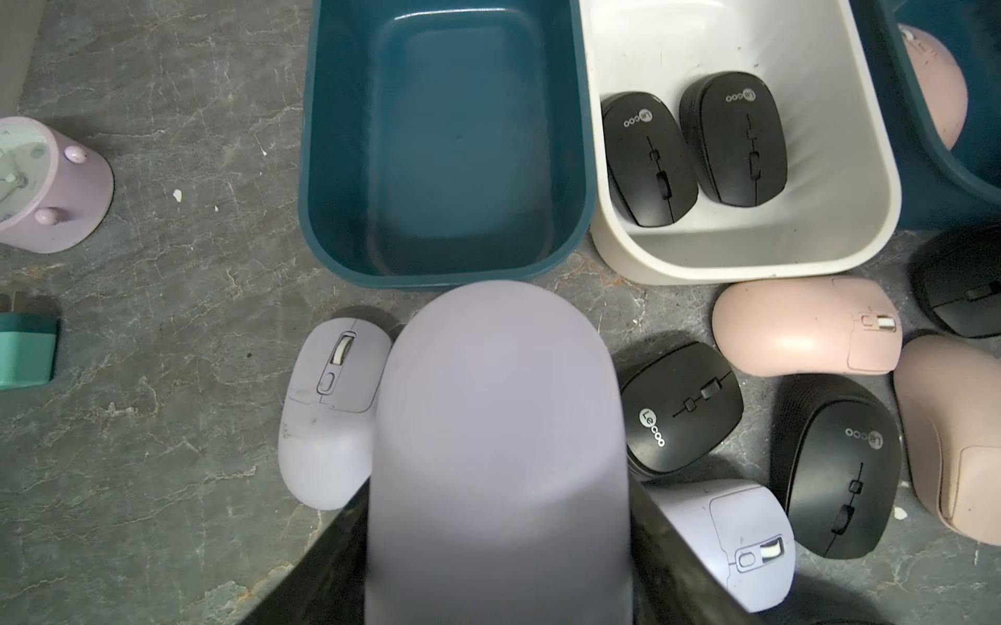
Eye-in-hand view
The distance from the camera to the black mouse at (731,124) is 9.3 inches.
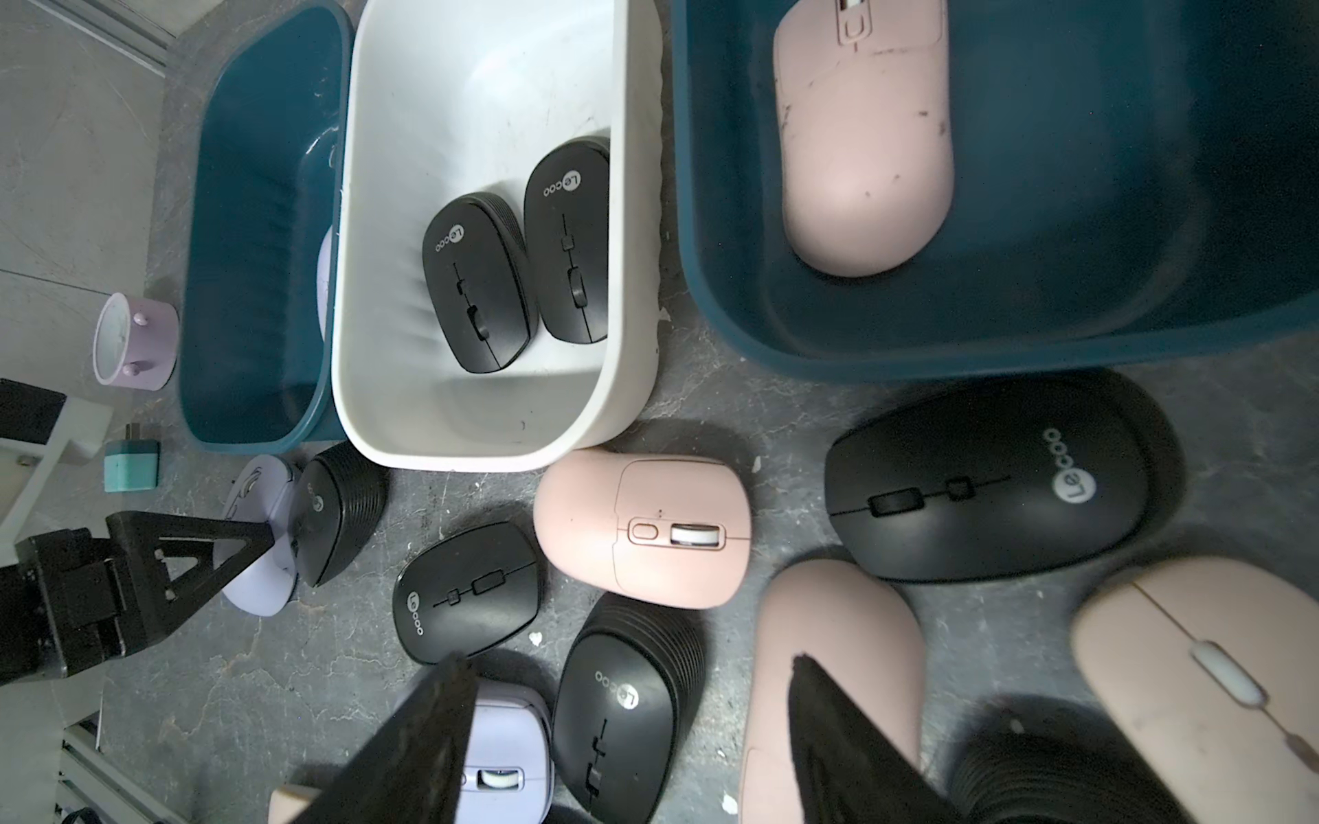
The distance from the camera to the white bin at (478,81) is 11.0 inches.
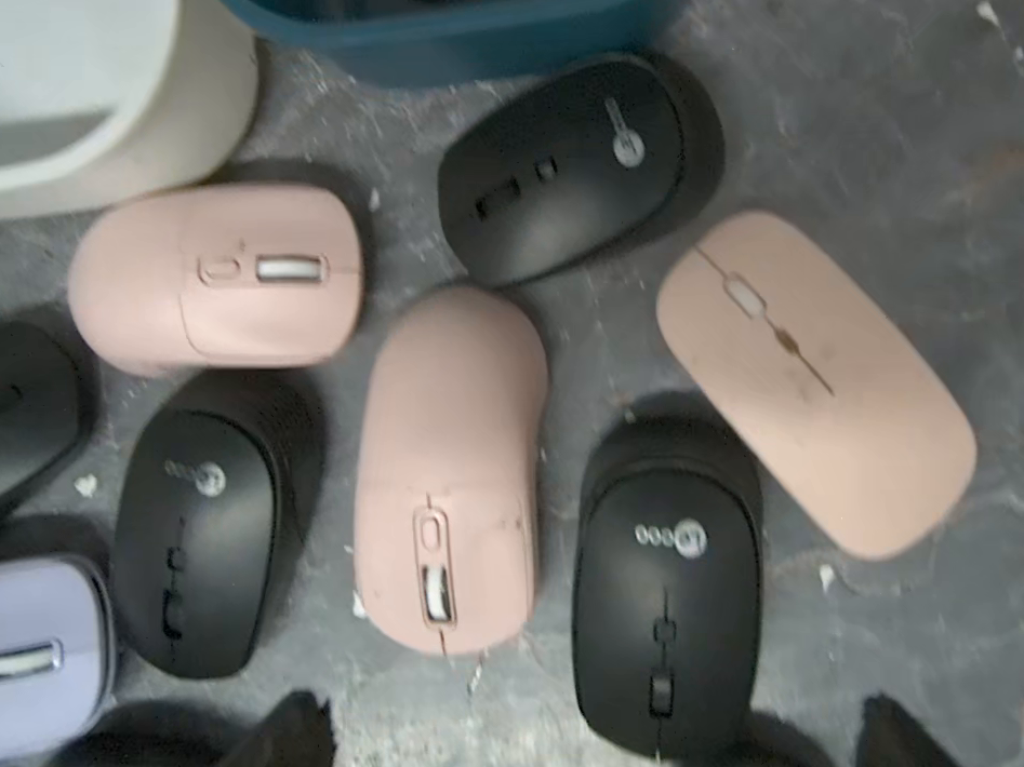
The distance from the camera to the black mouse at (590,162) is 9.0 inches.
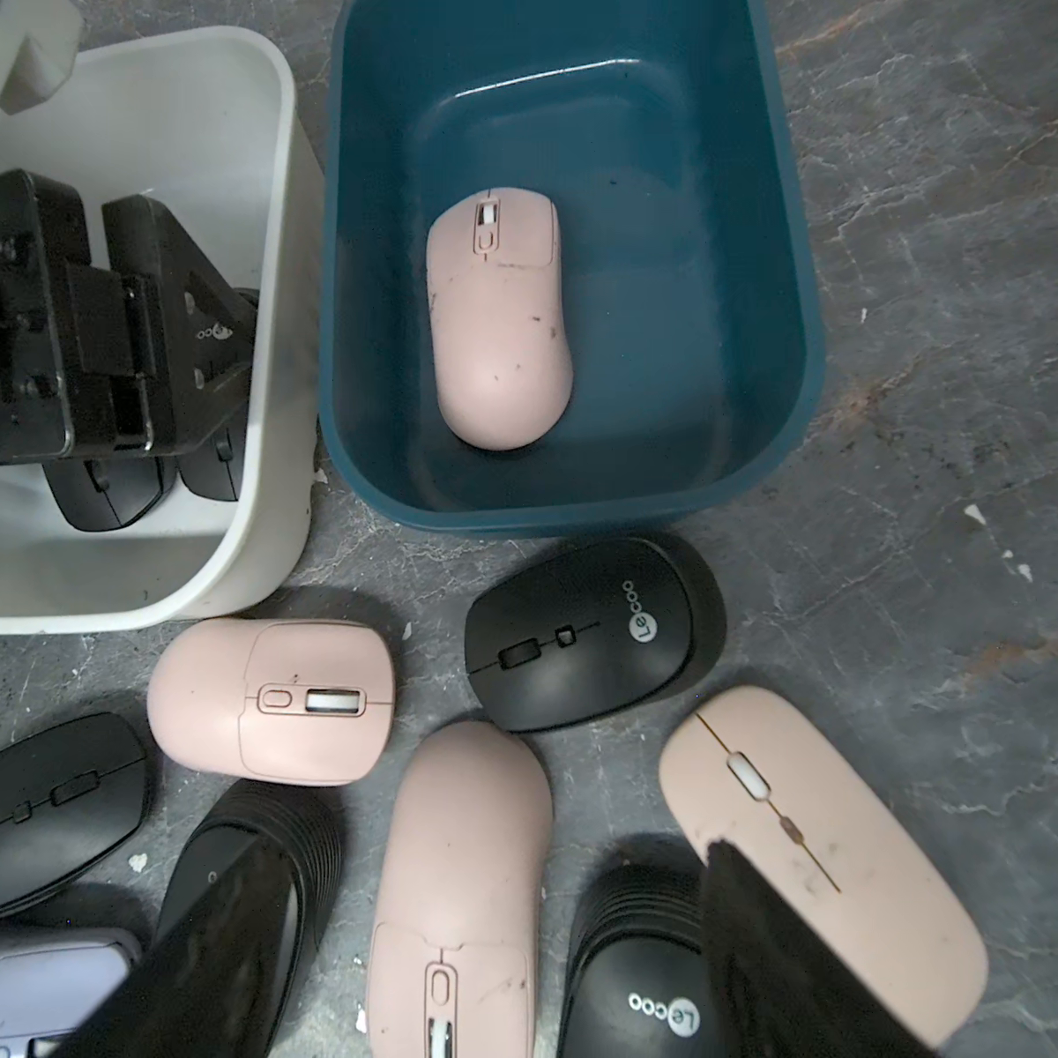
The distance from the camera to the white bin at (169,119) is 11.4 inches.
